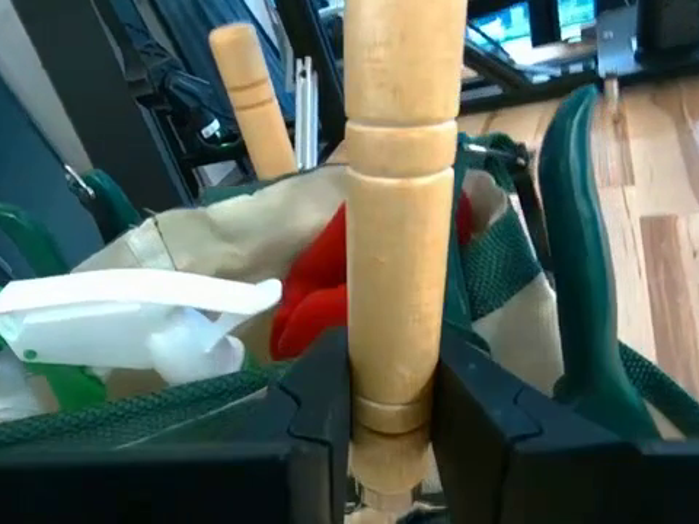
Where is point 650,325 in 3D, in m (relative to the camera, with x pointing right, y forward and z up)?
(0.158, 0.247, -0.033)

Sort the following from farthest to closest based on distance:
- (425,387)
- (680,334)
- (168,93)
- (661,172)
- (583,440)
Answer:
(168,93), (661,172), (680,334), (425,387), (583,440)

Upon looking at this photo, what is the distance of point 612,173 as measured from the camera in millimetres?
361

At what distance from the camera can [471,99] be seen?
529 millimetres

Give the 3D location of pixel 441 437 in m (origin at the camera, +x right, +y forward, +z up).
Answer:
(0.016, 0.084, -0.031)

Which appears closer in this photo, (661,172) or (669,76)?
(661,172)

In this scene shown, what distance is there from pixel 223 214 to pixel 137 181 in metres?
2.744

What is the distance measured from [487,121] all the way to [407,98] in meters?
0.474

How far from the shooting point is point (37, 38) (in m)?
2.296

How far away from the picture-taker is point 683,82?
43.1cm

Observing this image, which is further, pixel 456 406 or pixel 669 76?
pixel 669 76

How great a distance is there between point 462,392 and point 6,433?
112 mm

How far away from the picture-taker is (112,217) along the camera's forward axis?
19.8cm

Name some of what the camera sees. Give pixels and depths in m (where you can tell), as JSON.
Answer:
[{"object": "red cone", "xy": [316, 284]}, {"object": "white-and-green spray bottle", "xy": [120, 323], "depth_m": 0.127}]

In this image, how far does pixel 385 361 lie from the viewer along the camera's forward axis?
0.085 metres

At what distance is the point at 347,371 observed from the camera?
0.275 ft

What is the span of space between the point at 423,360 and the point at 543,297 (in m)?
0.046

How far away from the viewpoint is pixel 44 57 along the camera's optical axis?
2.339m
